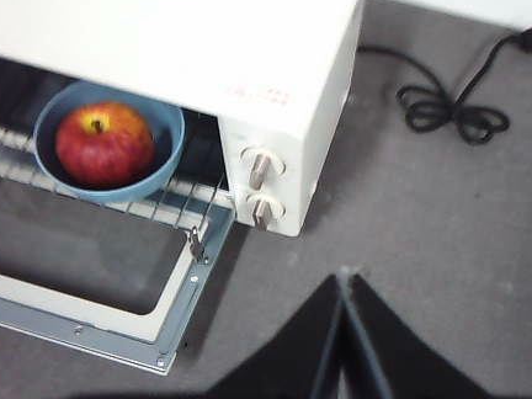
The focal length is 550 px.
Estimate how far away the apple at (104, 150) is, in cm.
46.0
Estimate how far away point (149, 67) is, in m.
0.419
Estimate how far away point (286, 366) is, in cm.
8.6
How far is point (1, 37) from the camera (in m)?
0.418
